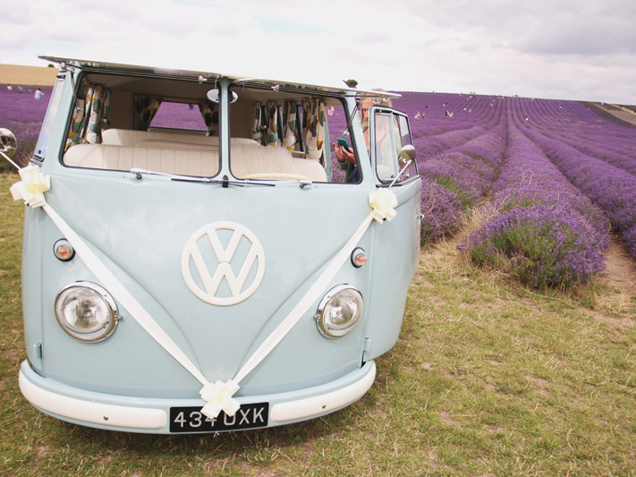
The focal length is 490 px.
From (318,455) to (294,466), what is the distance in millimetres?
163

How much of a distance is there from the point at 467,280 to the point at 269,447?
365 centimetres

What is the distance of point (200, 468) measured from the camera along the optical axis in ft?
8.05

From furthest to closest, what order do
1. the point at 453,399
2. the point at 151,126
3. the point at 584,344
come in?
the point at 151,126 > the point at 584,344 > the point at 453,399

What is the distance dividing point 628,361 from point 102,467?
3942mm

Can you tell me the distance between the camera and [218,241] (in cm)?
224

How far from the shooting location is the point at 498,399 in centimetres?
333

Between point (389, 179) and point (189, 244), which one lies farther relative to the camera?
point (389, 179)

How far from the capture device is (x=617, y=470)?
107 inches

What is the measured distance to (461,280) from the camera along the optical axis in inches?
223

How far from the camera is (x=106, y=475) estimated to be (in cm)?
235

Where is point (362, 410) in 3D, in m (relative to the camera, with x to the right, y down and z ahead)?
(0.28, 1.08, 3.07)

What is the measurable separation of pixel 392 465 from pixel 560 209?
4742 millimetres

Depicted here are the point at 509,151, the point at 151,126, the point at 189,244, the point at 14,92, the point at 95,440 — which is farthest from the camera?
the point at 14,92

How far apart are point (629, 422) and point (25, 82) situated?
1301 inches

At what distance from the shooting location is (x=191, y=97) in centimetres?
463

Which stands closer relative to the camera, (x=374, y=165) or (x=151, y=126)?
(x=374, y=165)

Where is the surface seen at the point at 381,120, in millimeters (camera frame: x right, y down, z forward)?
(404, -751, 3100)

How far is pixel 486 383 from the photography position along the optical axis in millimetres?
3553

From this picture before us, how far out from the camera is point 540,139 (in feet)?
80.7

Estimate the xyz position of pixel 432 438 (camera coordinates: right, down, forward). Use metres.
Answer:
(0.67, 1.17, 2.85)

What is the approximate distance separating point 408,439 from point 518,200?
5.30m

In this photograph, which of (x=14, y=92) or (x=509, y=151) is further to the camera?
(x=14, y=92)
